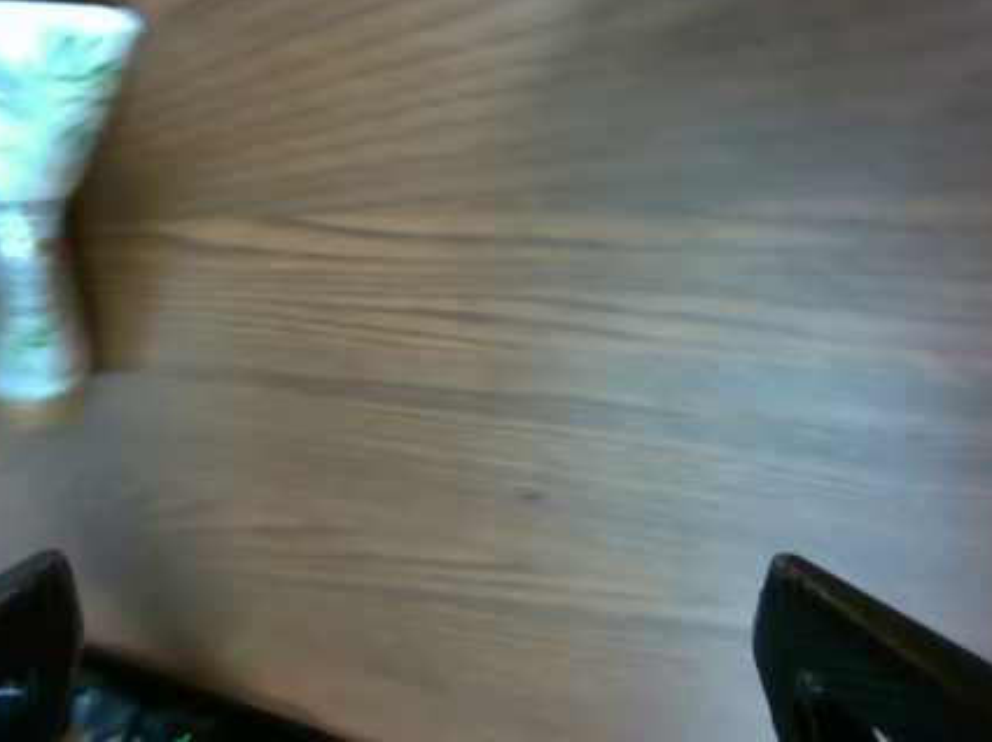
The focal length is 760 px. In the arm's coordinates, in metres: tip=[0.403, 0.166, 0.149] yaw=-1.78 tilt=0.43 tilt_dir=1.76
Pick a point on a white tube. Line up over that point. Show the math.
White tube: at (3, 66)
Spot straight below the gripper: (630, 160)
Error right in the picture ≈ -0.198 m
Error up in the picture ≈ 0.014 m
Picture right, in the arm's axes = (cos(yaw), sin(yaw)) = (cos(-1.78), sin(-1.78)) = (-0.208, -0.978)
Picture up, in the arm's axes = (-sin(yaw), cos(yaw)) = (0.978, -0.208)
Move = error right × picture right + error up × picture up = -0.198 × (-0.208, -0.978) + 0.014 × (0.978, -0.208) = (0.055, 0.191) m
Target = tip + move = (0.403, 0.166) + (0.055, 0.191) = (0.458, 0.357) m
Distance to move = √(0.055² + 0.191²) = 0.199 m
Lined up before the move (within 0.02 m)? 0.199 ≥ 0.02, so no
